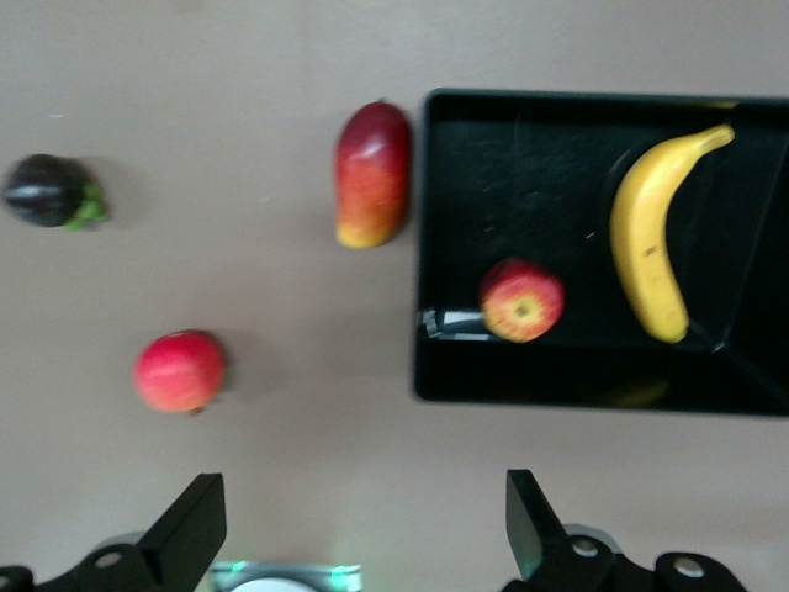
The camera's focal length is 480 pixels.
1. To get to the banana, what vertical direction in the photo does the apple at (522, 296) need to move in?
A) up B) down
A) up
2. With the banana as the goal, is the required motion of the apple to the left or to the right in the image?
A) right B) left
A) right
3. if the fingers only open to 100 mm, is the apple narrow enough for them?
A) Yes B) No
A) Yes
